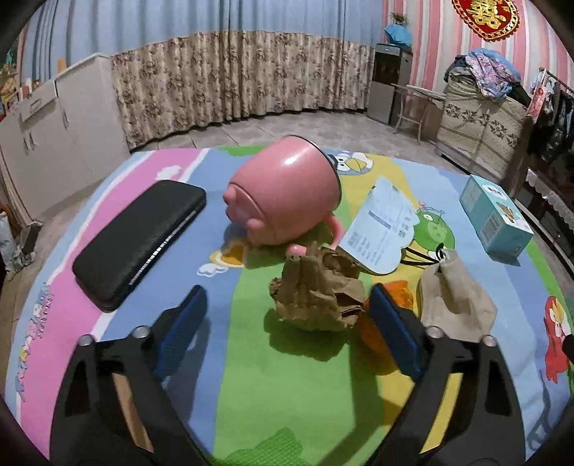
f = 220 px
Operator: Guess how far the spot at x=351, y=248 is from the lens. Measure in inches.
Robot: Roughly 6.2 inches.
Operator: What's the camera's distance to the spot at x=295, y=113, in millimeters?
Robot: Roughly 2281 millimeters.
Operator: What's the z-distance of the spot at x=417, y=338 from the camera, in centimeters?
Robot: Roughly 6.4 centimeters.
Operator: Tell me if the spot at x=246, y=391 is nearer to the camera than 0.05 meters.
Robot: Nope.
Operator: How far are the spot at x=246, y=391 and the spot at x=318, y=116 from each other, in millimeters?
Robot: Roughly 2549 millimeters.
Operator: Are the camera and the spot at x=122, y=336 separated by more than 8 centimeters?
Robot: Yep.
